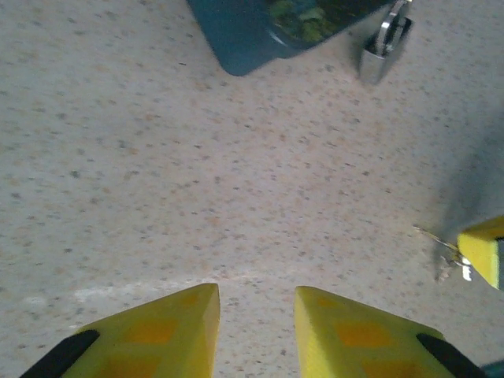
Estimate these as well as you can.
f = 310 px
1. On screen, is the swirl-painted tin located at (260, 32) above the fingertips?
Yes.
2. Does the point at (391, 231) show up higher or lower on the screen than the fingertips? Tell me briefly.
In the picture, the point at (391, 231) appears higher than the fingertips.
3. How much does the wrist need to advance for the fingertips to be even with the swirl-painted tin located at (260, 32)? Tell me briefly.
About 50 millimeters along the axis.
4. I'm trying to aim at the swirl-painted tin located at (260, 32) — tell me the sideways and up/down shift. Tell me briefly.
Shift 1 millimeter to the right and 73 millimeters up.
